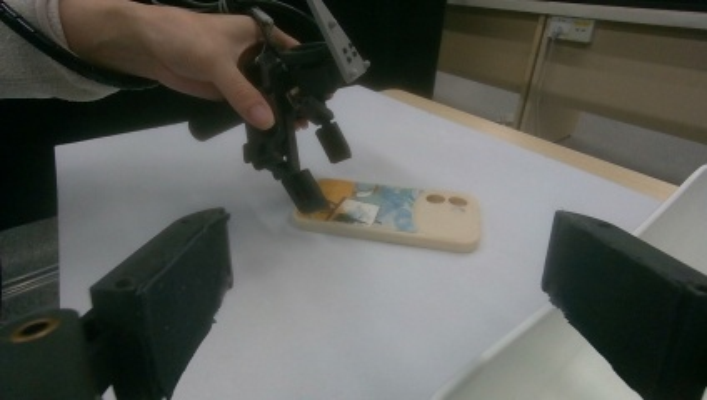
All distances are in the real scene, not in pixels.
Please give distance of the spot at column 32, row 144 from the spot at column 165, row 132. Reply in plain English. Between the spot at column 32, row 144 and the spot at column 165, row 132, the distance is 0.650 metres.
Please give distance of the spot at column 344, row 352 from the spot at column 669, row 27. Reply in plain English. Between the spot at column 344, row 352 and the spot at column 669, row 27, the distance is 1.646 metres.
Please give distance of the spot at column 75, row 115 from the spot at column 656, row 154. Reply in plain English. Between the spot at column 75, row 115 and the spot at column 656, row 154, the distance is 2.487 metres.
